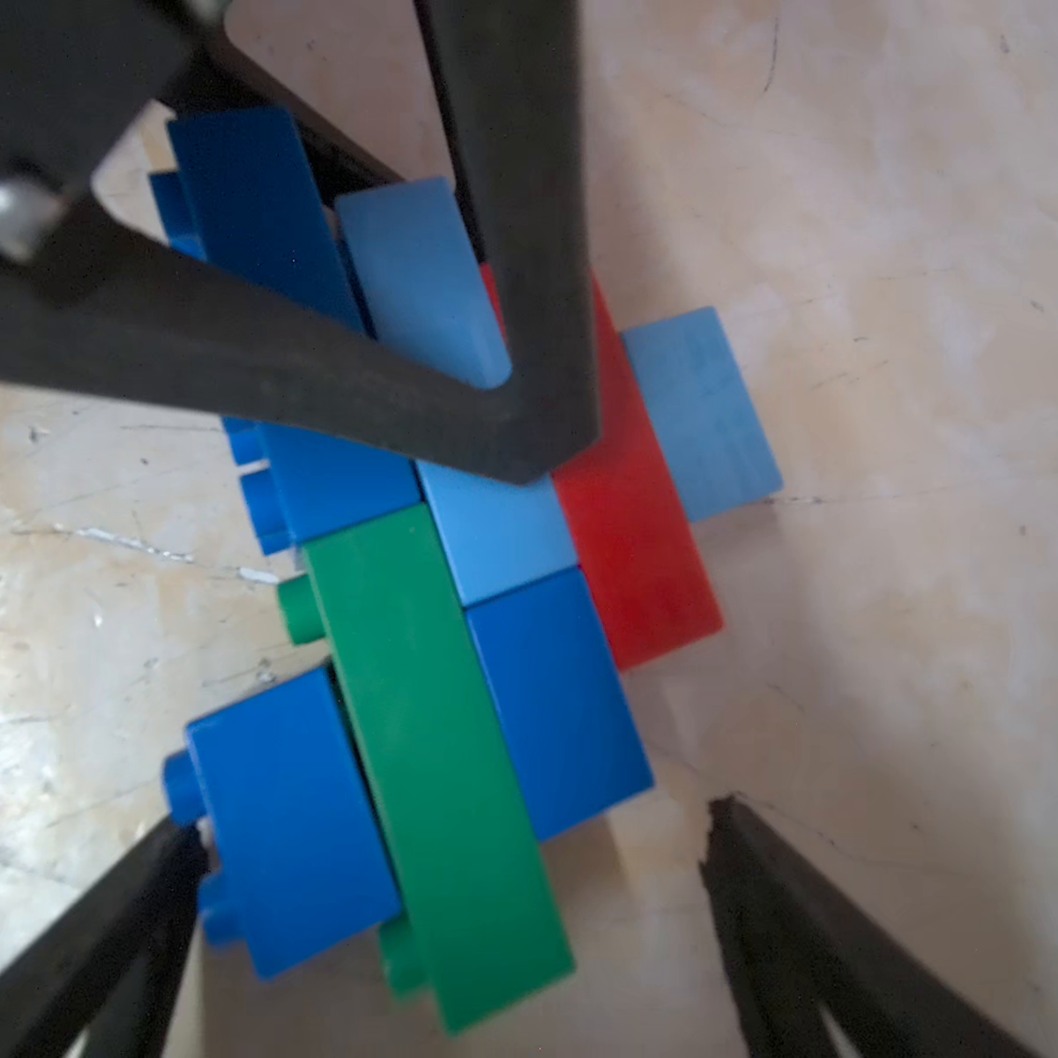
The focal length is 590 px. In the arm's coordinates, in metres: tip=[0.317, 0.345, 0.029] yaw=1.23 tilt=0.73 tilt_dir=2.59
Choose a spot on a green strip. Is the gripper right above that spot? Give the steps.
Green strip: pixel (481, 942)
Going straight down, the gripper lands at: (452, 858)
Offset right in the picture: about 0.002 m
Offset up in the picture: about -0.006 m
Picture right, in the arm's axes = (cos(yaw), sin(yaw)) = (cos(1.23), sin(1.23)) = (0.334, 0.942)
Picture up, in the arm's axes = (-sin(yaw), cos(yaw)) = (-0.942, 0.334)
Move = offset right * picture right + offset up * picture up = 0.002 * (0.334, 0.942) + (-0.006) * (-0.942, 0.334) = (0.006, 0.000) m
New position = tip + move = (0.317, 0.345) + (0.006, 0.000) = (0.323, 0.345) m
Length of the move = sqrt(0.006^2 + 0.000^2) = 0.006 m
Lined up (within 0.02 m)? 0.006 < 0.02, so yes
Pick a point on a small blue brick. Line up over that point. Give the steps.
Small blue brick: pixel (264, 773)
Going straight down, the gripper lands at: (452, 858)
Offset right in the picture: about -0.028 m
Offset up in the picture: about 0.014 m
Picture right, in the arm's axes = (cos(yaw), sin(yaw)) = (cos(1.23), sin(1.23)) = (0.334, 0.942)
Picture up, in the arm's axes = (-sin(yaw), cos(yaw)) = (-0.942, 0.334)
Move = offset right * picture right + offset up * picture up = -0.028 * (0.334, 0.942) + 0.014 * (-0.942, 0.334) = (-0.023, -0.022) m
New position = tip + move = (0.317, 0.345) + (-0.023, -0.022) = (0.294, 0.323) m
Length of the move = sqrt((-0.023)^2 + (-0.022)^2) = 0.032 m
Lined up to begin with (within 0.02 m)? 0.032 >= 0.02, so no
